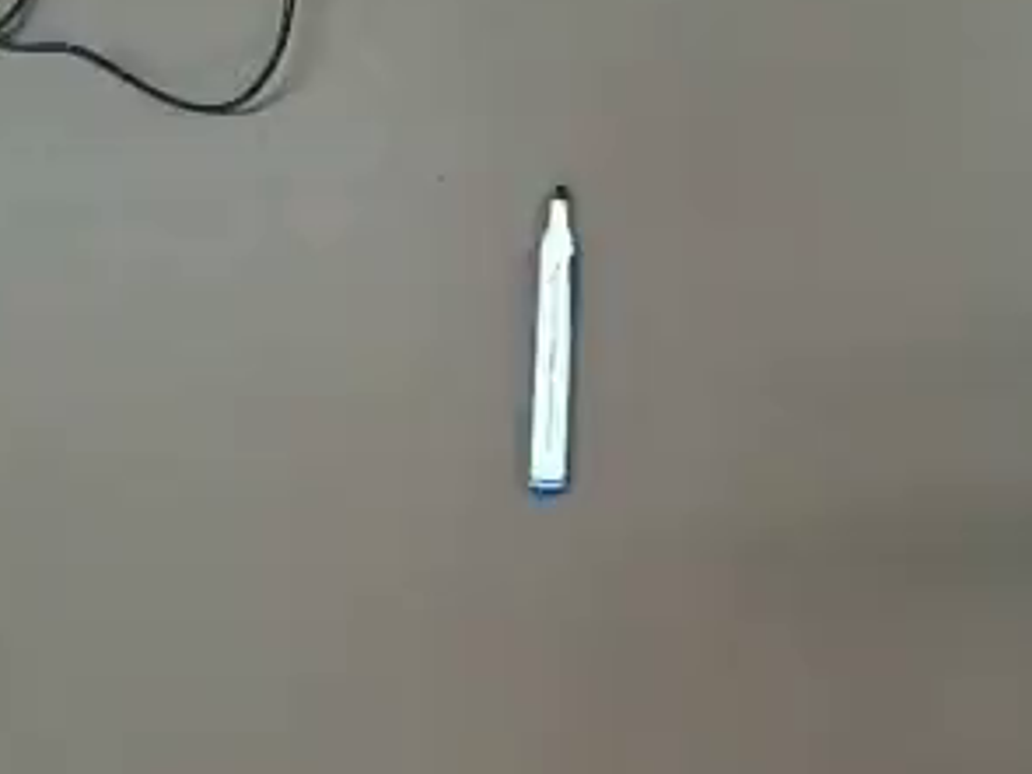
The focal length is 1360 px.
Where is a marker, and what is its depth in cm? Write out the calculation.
Pixel: (550, 344)
Endpoints: (549, 496), (561, 188)
Size in the image = √((561 - 549)² + (496 - 188)²) = 308 px
Real size ≈ 13.6 cm
Depth = focal length · real size / size in the image = 1360 · 13.6 / 308 = 60.1 cm
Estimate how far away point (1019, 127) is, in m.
0.59
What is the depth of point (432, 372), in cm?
61.2
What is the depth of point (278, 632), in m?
0.63
